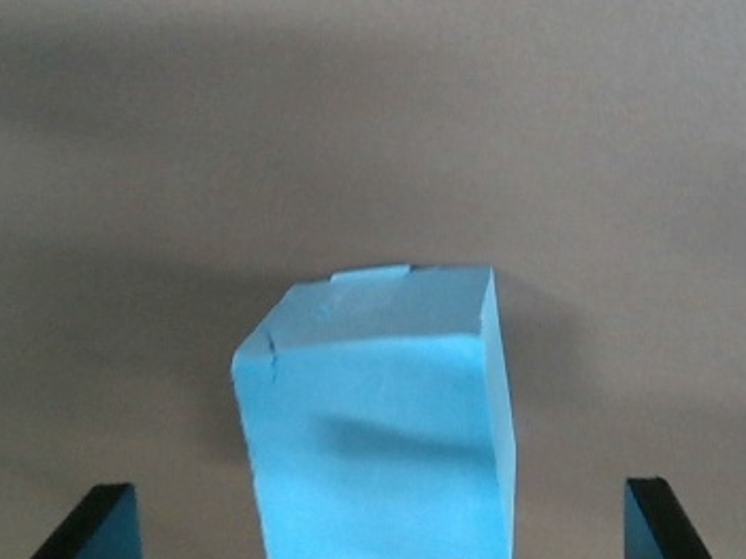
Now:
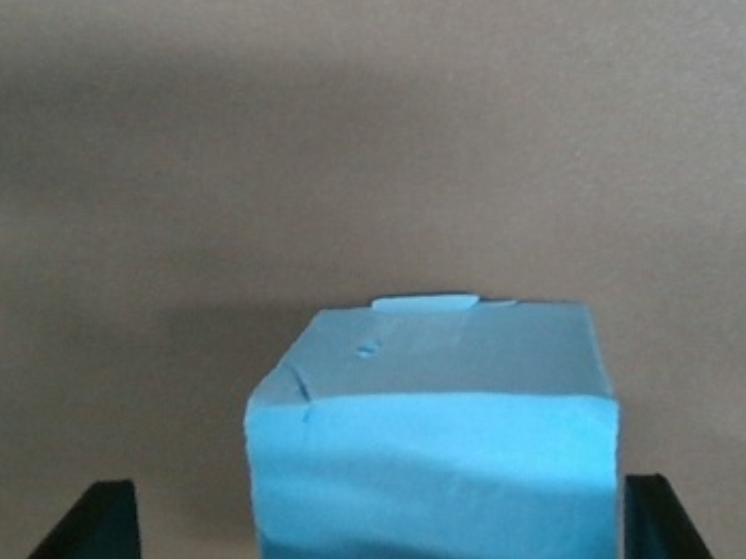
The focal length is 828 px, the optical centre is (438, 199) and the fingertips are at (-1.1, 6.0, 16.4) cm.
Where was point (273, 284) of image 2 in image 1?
[254, 263]
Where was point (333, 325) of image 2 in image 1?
[301, 296]
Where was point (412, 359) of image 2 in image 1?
[354, 317]
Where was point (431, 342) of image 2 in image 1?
[370, 303]
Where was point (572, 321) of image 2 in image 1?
[478, 280]
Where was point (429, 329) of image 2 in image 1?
[371, 294]
